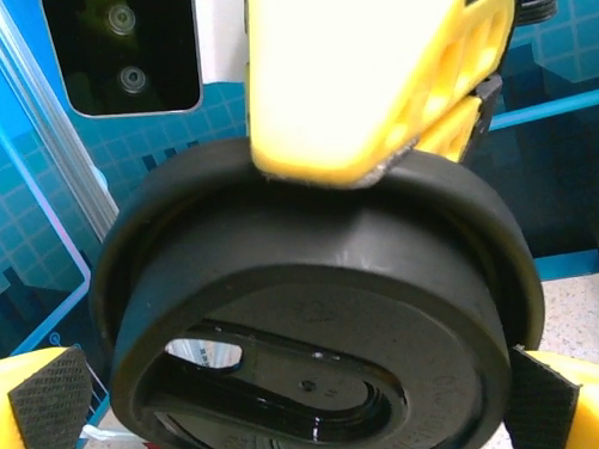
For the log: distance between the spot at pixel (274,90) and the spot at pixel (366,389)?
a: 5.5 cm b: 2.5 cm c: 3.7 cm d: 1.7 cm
a
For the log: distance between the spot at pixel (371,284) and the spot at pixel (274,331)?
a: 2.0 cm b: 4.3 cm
a
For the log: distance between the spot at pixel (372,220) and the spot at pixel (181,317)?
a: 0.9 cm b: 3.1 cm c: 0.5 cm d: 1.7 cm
b
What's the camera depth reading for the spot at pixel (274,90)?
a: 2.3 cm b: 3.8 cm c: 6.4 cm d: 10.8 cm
c
